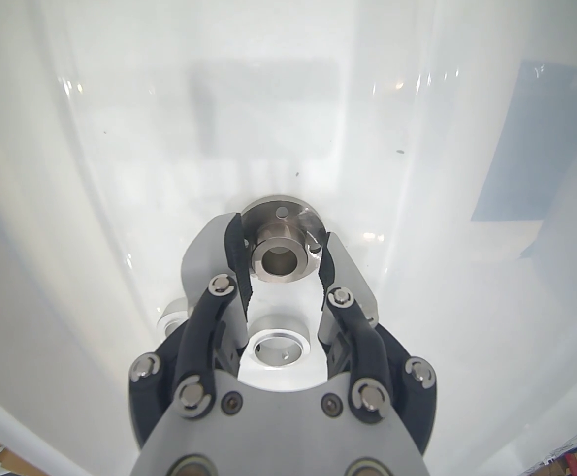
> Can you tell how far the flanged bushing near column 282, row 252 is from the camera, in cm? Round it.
13cm
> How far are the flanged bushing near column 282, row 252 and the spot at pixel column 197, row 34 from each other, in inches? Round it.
4in
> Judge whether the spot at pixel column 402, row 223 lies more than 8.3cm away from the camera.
yes
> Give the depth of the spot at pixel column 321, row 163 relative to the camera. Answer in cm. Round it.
12cm
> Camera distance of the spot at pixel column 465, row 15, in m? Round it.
0.09m
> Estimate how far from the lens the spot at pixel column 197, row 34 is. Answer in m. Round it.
0.09m
